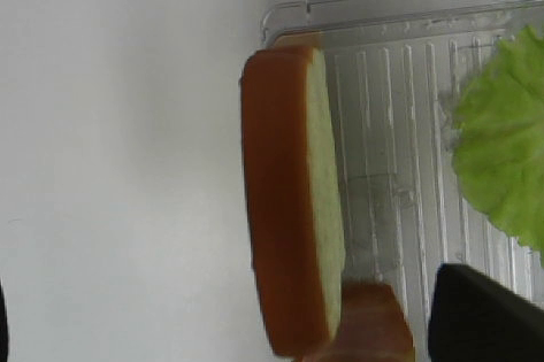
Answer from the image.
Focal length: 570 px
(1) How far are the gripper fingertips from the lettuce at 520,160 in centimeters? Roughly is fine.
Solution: 20
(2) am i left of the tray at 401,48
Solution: yes
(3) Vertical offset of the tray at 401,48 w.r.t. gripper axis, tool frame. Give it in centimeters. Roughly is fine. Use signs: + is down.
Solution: -2
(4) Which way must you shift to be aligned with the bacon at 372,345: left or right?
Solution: right
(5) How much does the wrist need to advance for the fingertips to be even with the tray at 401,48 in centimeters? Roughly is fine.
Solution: 18
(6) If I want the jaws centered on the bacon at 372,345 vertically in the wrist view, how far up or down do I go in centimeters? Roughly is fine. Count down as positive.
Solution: 12
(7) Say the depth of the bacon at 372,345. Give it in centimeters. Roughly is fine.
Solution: 29
